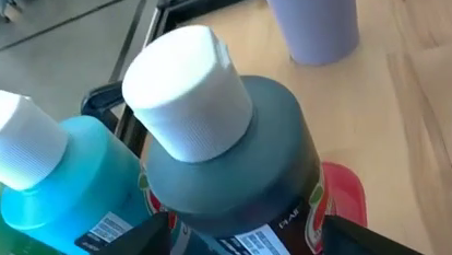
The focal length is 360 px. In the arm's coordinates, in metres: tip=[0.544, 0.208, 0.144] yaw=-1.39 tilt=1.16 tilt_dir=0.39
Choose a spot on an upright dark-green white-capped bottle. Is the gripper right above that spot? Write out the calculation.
Upright dark-green white-capped bottle: pixel (238, 180)
Spot straight below the gripper: (247, 228)
Error right in the image ~ 0.008 m, after correcting for the viewing angle (in raw pixels, the point is left of the landing spot)
Error up in the image ~ -0.002 m
Image right, in the arm's axes = (cos(yaw), sin(yaw)) = (cos(-1.39), sin(-1.39)) = (0.180, -0.984)
Image up, in the arm's axes = (-sin(yaw), cos(yaw)) = (0.984, 0.180)
Move = error right * image right + error up * image up = 0.008 * (0.180, -0.984) + (-0.002) * (0.984, 0.180) = (-0.001, -0.008) m
Target = tip + move = (0.544, 0.208) + (-0.001, -0.008) = (0.543, 0.200) m
Length of the move = sqrt((-0.001)**2 + (-0.008)**2) = 0.008 m
Lined up (within 0.02 m)? 0.008 < 0.02, so yes
